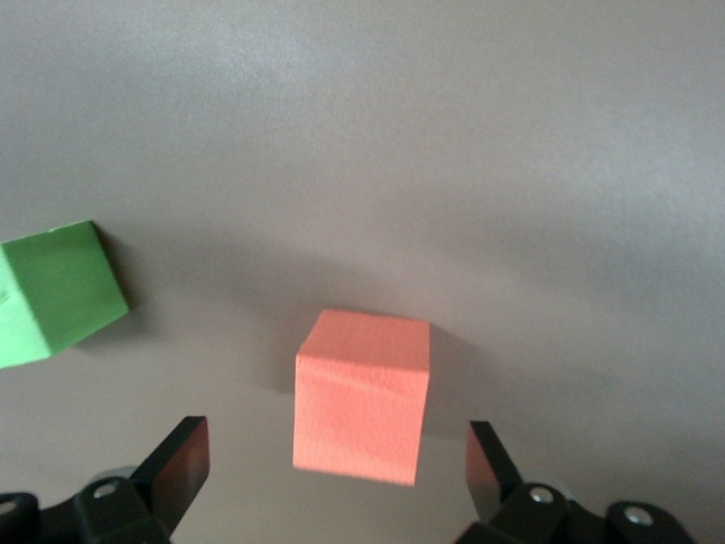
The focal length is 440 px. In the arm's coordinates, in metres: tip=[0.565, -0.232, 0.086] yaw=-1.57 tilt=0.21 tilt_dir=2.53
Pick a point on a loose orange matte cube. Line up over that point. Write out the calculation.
Loose orange matte cube: pixel (363, 398)
Where the gripper would land: (351, 398)
Error right in the picture ≈ 0.005 m
Error up in the picture ≈ 0.000 m
Picture right, in the arm's axes = (cos(yaw), sin(yaw)) = (cos(-1.57), sin(-1.57)) = (0.001, -1.000)
Picture up, in the arm's axes = (-sin(yaw), cos(yaw)) = (1.000, 0.001)
Move = error right × picture right + error up × picture up = 0.005 × (0.001, -1.000) + 0.000 × (1.000, 0.001) = (0.000, -0.005) m
New position = tip + move = (0.565, -0.232) + (0.000, -0.005) = (0.565, -0.237) m
Length of the move = √(0.000² + (-0.005)²) = 0.005 m
Already lined up (within 0.02 m)? 0.005 < 0.02, so yes
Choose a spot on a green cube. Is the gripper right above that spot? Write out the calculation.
Green cube: pixel (56, 292)
Where the gripper would land: (351, 398)
Error right in the picture ≈ -0.154 m
Error up in the picture ≈ 0.041 m
Picture right, in the arm's axes = (cos(yaw), sin(yaw)) = (cos(-1.57), sin(-1.57)) = (0.001, -1.000)
Picture up, in the arm's axes = (-sin(yaw), cos(yaw)) = (1.000, 0.001)
Move = error right × picture right + error up × picture up = -0.154 × (0.001, -1.000) + 0.041 × (1.000, 0.001) = (0.041, 0.154) m
New position = tip + move = (0.565, -0.232) + (0.041, 0.154) = (0.606, -0.078) m
Length of the move = √(0.041² + 0.154²) = 0.159 m
Lined up (within 0.02 m)? 0.159 ≥ 0.02, so no
